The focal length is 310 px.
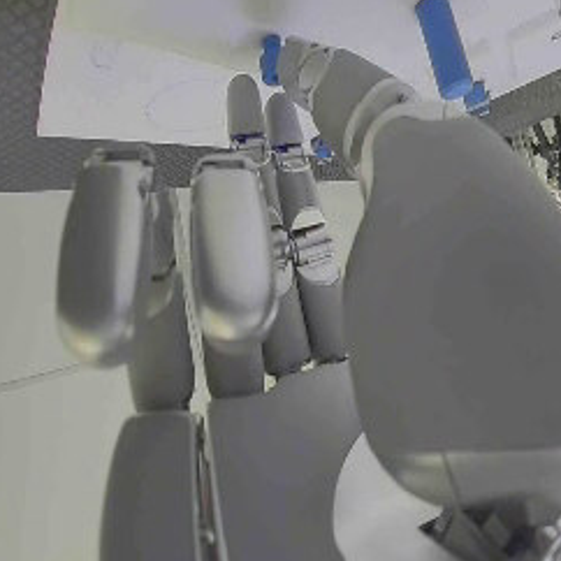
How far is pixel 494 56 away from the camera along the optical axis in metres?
0.17

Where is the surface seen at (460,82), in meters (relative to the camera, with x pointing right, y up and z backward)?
(0.071, 0.062, -0.099)

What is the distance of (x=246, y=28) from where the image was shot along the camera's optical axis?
0.373 feet

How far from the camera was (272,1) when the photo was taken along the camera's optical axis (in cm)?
10.0

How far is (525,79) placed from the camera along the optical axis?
0.23 meters

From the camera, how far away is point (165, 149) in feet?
0.83

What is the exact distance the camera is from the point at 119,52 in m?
0.13

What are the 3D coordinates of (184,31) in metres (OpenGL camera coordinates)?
(-0.044, 0.076, -0.108)

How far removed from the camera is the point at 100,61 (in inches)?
5.09

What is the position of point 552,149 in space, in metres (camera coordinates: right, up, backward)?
(0.693, 0.235, -0.560)

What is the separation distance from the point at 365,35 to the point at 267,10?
54 mm

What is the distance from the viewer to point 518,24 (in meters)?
0.13

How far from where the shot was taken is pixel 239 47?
12.5 centimetres
